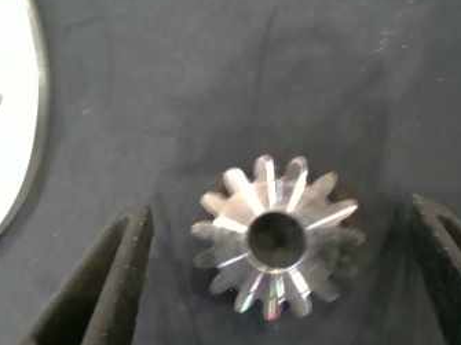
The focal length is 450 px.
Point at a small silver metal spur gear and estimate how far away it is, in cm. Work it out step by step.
Location: (278, 235)
Opposite edges: (240, 310), (306, 165)
Size in the image = √((306 - 240)² + (310 - 165)²) = 159 px
Real size ≈ 4.3 cm
Distance = focal length × real size / size in the image = 450 × 4.3 / 159 = 12.2 cm
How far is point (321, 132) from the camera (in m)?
0.126
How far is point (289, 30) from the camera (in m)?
0.121
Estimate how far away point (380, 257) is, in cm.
13.4
